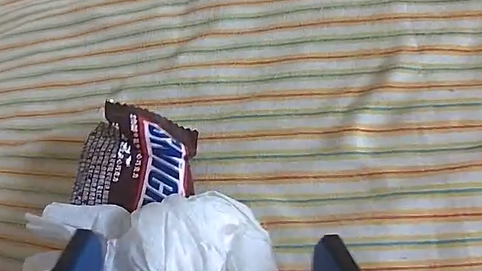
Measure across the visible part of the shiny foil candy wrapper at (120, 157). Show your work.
Physical size ≈ 4.1 cm
Edges: (82, 151), (190, 168)
Apparent size = √((190 - 82)² + (168 - 151)²) = 109 px
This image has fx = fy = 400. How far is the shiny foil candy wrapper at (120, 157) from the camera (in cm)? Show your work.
Distance = focal length · physical size / apparent size = 400 · 4.1 / 109 = 15.0 cm
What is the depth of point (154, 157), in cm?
14.6
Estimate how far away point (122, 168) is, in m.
0.142
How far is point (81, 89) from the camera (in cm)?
20.6
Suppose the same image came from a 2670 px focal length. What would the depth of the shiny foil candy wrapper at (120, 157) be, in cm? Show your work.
Distance = focal length · physical size / apparent size = 2670 · 4.1 / 109 = 100.4 cm
